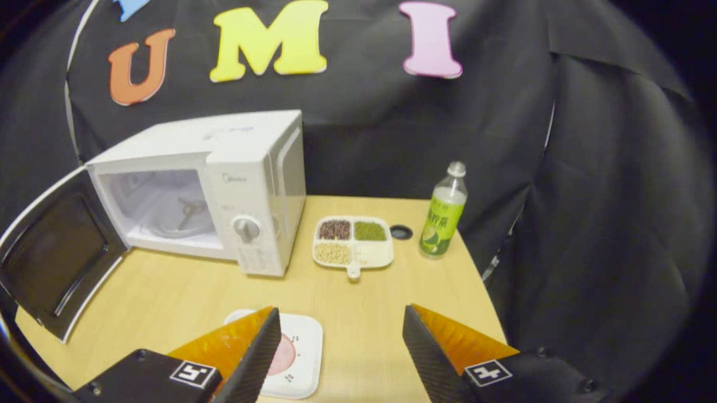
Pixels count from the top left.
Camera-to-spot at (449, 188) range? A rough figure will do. 41 cm
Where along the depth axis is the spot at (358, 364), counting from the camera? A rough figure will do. 28 cm
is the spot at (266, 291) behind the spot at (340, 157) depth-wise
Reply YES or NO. NO
